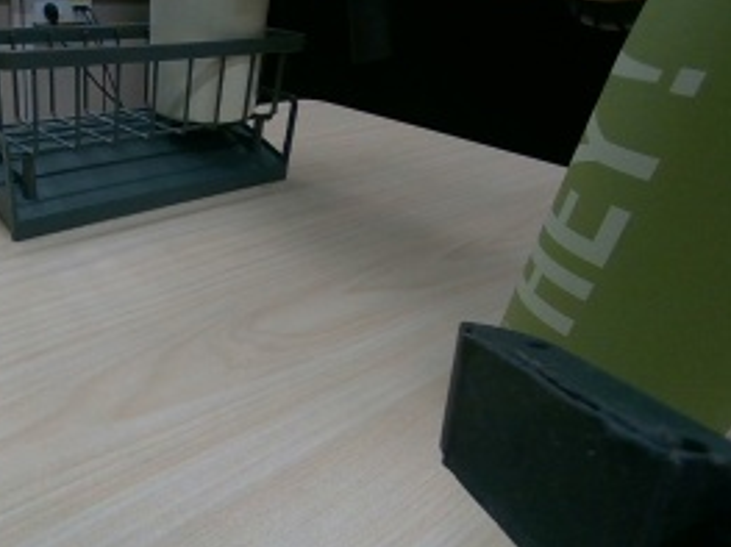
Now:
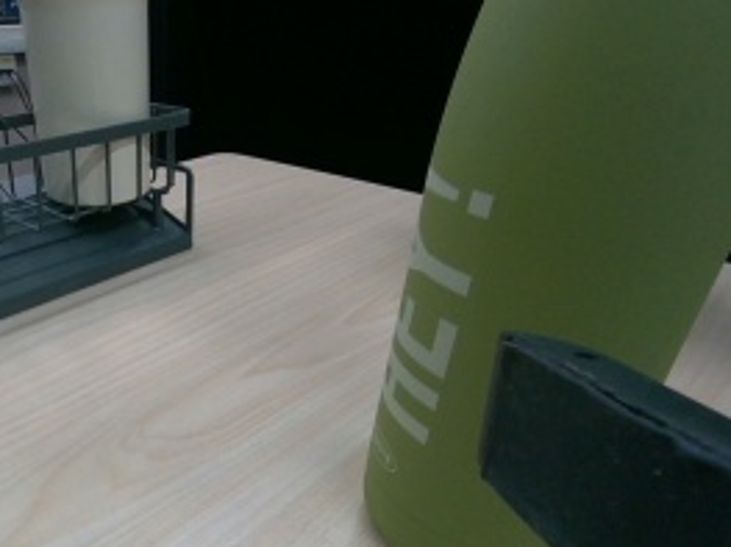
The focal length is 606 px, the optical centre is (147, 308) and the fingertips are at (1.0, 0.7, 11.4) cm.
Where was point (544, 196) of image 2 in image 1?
out of view
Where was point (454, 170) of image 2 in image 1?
[658, 51]
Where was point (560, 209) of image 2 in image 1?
out of view
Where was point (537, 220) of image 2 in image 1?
out of view
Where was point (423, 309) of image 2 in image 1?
[590, 199]
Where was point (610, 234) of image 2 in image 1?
out of view
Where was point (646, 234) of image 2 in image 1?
out of view
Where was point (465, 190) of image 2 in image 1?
[670, 69]
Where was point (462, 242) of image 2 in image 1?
[655, 125]
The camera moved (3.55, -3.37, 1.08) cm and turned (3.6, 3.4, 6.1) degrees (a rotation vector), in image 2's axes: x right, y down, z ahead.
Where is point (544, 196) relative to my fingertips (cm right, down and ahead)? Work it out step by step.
Match in image 1: out of view, so can't triangulate
Depth ~ 13.7 cm
Right of the camera = (x - centre x) * depth / focal length = (544 - 147) * 13.7 / 606 = 9.0 cm
Down from the camera = (y - centre y) * depth / focal length = (196 - 308) * 13.7 / 606 = -2.5 cm
Offset = (right, down, depth) - fingertips = (9.0, -2.5, 13.7) - (1.0, 0.7, 11.4) = (8.0, -3.2, 2.3) cm
Between the fingers? no
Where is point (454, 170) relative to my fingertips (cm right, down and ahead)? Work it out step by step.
Match in image 1: (658, 51)
Lens distortion: small
Corrected for the turn = (658, 51) rotated by (-3.6, -3.4, -6.1) degrees = (562, 58)
Disparity in y = 58 - 170 = -112 px
Pixels from centre = 58 - 308 = -250 px
Depth = (focal length * move down - pixels from centre * move ahead) / disparity = (606 * (-3.37) - (-250) * 1.08) / (-112) = (-2042.22 - (-270)) / (-112) = -1772.22 / (-112) = 15.8 cm
Right of the camera = (x - centre x) * depth / focal length = (454 - 147) * 15.8 / 606 = 8.0 cm
Down from the camera = (y - centre y) * depth / focal length = (170 - 308) * 15.8 / 606 = -3.6 cm
Offset = (right, down, depth) - fingertips = (8.0, -3.6, 15.8) - (1.0, 0.7, 11.4) = (7.0, -4.3, 4.4) cm
Between the fingers? no
